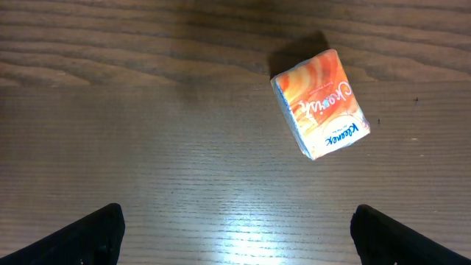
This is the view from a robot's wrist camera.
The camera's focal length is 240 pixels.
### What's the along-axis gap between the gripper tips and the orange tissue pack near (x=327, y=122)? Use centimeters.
9.7 centimeters

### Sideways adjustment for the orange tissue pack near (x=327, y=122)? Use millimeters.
69 millimeters right

